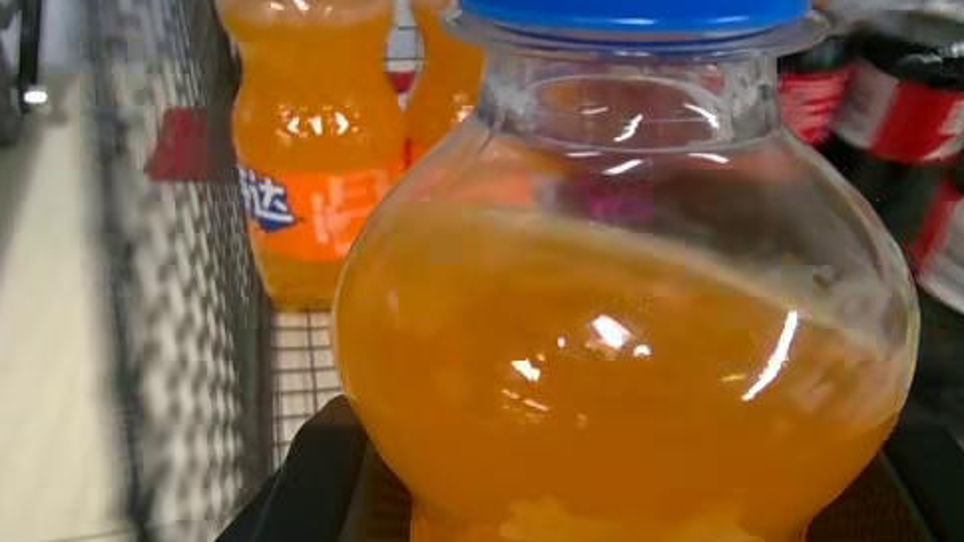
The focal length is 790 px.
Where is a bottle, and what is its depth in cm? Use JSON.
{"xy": [626, 449], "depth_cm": 6.4}
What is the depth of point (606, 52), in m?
0.063
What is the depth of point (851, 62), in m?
0.308
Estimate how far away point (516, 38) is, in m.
0.066
